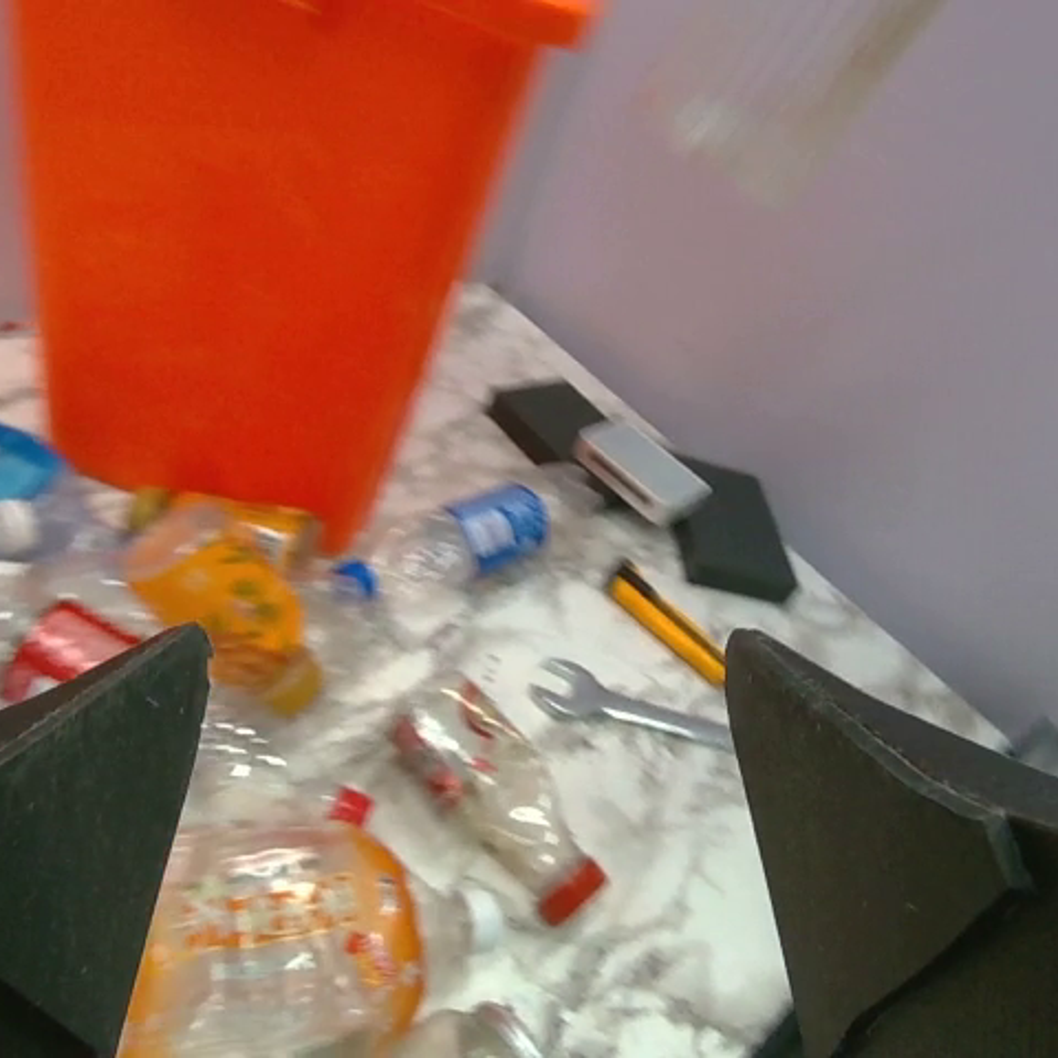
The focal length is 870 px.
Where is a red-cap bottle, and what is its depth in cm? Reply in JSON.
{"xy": [488, 796], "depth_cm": 48.4}
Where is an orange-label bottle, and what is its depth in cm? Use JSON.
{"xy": [289, 937], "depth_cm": 36.3}
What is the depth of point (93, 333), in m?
0.520
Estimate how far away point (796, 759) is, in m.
0.114
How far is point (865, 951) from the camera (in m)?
0.093
